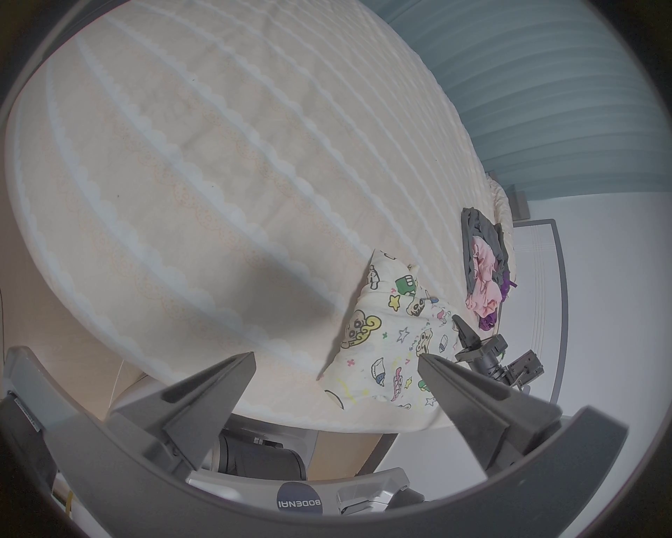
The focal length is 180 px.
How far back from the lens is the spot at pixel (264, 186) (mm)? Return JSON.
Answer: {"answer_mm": 166}
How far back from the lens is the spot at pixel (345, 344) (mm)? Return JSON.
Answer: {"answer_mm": 188}
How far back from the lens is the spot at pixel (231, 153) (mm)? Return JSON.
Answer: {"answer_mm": 145}
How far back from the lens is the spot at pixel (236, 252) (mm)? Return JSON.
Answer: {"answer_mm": 151}
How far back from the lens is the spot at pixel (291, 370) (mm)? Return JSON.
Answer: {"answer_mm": 177}
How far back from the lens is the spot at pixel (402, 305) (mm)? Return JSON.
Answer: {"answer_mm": 219}
